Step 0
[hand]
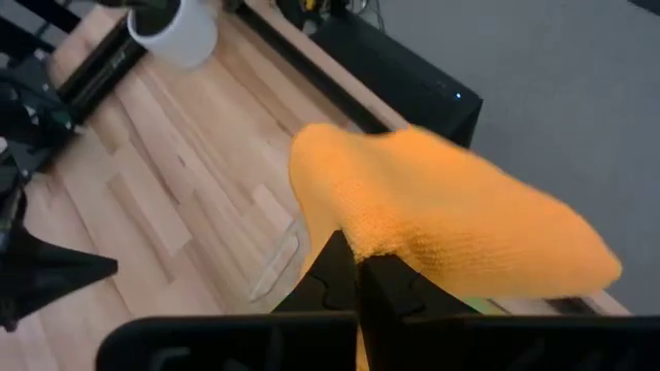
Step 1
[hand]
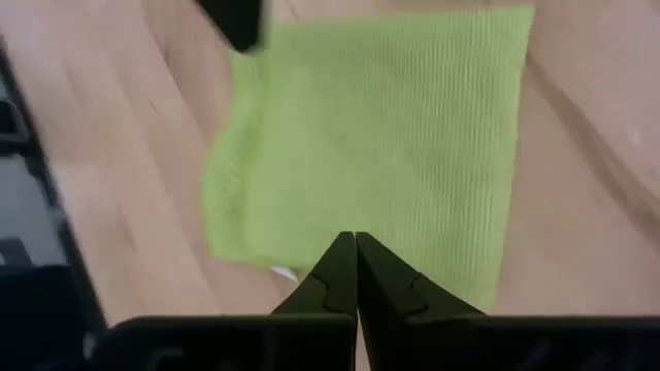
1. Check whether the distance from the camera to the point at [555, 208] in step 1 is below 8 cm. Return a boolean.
False
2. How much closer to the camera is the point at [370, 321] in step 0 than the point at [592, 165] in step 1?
7.1 cm
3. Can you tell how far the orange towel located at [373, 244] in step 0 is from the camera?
Around 9.1 cm
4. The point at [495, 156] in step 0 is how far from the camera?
Around 113.2 cm
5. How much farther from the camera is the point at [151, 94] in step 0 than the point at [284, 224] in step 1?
31.6 cm
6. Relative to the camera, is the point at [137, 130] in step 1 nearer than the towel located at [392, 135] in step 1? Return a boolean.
False
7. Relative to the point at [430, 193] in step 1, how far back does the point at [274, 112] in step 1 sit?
Around 3.4 cm
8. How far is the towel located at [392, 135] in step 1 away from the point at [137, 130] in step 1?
Around 19.6 cm
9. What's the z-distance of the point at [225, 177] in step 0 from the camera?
Around 44.7 cm
